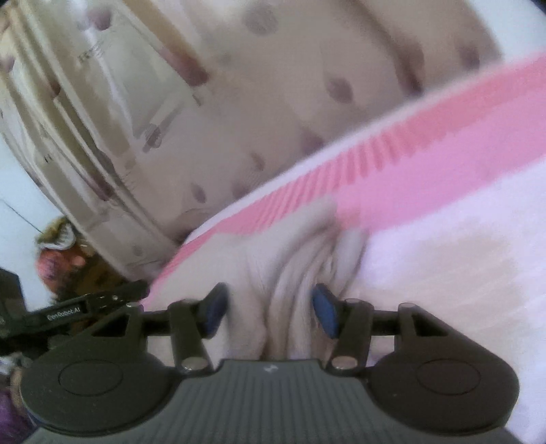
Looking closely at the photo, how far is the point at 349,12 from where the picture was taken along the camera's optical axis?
350 mm

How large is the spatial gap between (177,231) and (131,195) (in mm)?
202

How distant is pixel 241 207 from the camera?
0.648 m

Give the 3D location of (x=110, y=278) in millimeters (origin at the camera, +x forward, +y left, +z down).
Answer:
(962, 725, 263)

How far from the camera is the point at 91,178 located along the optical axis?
737 millimetres

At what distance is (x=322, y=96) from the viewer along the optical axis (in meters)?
0.492

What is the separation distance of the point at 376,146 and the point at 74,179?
1182mm

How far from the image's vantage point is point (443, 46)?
31.3cm

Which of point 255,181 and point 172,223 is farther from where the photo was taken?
point 172,223

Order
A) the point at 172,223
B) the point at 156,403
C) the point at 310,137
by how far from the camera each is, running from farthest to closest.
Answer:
1. the point at 172,223
2. the point at 310,137
3. the point at 156,403

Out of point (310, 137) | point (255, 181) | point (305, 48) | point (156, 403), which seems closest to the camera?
point (156, 403)

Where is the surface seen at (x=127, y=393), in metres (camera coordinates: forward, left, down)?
(0.039, 0.031, 0.038)

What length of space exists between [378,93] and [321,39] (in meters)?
0.167

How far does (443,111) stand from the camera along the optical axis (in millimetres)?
304

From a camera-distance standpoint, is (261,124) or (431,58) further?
(261,124)

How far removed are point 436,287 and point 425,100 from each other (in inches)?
17.08

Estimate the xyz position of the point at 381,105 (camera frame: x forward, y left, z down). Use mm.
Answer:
(463, -243, -251)

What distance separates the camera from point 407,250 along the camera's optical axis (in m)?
0.177

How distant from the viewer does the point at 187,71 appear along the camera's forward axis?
1.527ft

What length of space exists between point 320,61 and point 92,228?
1.116 m

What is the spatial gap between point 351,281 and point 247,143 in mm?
505

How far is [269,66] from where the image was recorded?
0.475 metres

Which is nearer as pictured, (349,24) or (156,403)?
(156,403)
